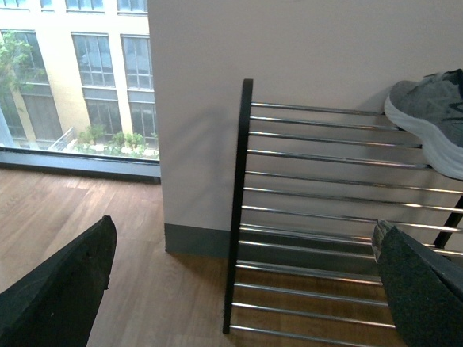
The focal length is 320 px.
- sideways offset of the shoe located at (429, 108) from fingertips: 0.264 metres right
- tool tip to the shoe located at (429, 108) along axis: 0.296 metres
